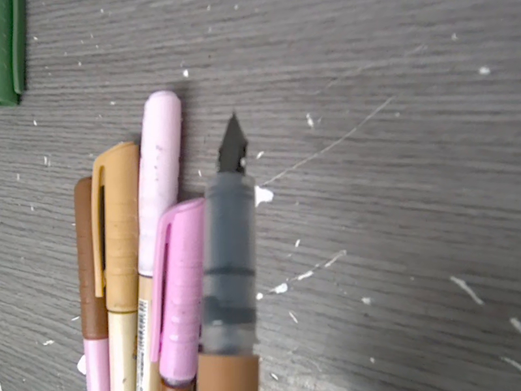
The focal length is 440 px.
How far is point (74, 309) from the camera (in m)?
0.192
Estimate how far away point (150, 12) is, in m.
0.159
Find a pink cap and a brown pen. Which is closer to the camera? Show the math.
Pink cap: at (181, 230), depth ~ 14.3 cm
Brown pen: at (229, 306), depth ~ 7.9 cm
Comparison: 7.9 < 14.3
Answer: brown pen
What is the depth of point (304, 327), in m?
0.136
